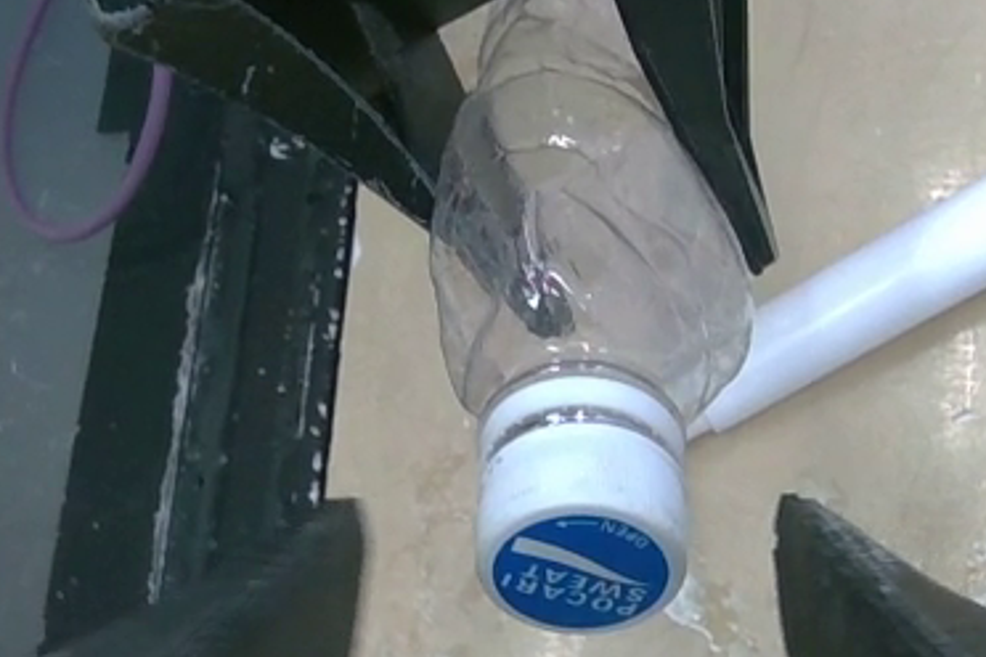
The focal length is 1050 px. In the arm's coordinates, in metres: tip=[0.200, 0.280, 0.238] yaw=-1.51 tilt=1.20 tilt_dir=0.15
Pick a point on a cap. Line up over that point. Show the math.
Cap: pixel (584, 480)
Where the gripper would land: (567, 522)
Offset right in the image ≈ 0.005 m
Offset up in the image ≈ 0.003 m
Image right, in the arm's axes = (cos(yaw), sin(yaw)) = (cos(-1.51), sin(-1.51)) = (0.061, -0.998)
Image up, in the arm's axes = (-sin(yaw), cos(yaw)) = (0.998, 0.061)
Move = offset right * image right + offset up * image up = 0.005 * (0.061, -0.998) + 0.003 * (0.998, 0.061) = (0.003, -0.005) m
Target = tip + move = (0.200, 0.280) + (0.003, -0.005) = (0.203, 0.275) m
Length of the move = sqrt(0.003^2 + (-0.005)^2) = 0.006 m
Lined up before moving (within 0.02 m)? 0.006 < 0.02, so yes
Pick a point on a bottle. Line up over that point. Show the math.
Bottle: pixel (589, 263)
Where the gripper would land: (567, 522)
Offset right in the image ≈ 0.003 m
Offset up in the image ≈ 0.042 m
Image right, in the arm's axes = (cos(yaw), sin(yaw)) = (cos(-1.51), sin(-1.51)) = (0.061, -0.998)
Image up, in the arm's axes = (-sin(yaw), cos(yaw)) = (0.998, 0.061)
Move = offset right * image right + offset up * image up = 0.003 * (0.061, -0.998) + 0.042 * (0.998, 0.061) = (0.042, 0.000) m
Target = tip + move = (0.200, 0.280) + (0.042, 0.000) = (0.242, 0.280) m
Length of the move = sqrt(0.042^2 + 0.000^2) = 0.042 m
Lined up before moving (within 0.02 m)? 0.042 >= 0.02, so no
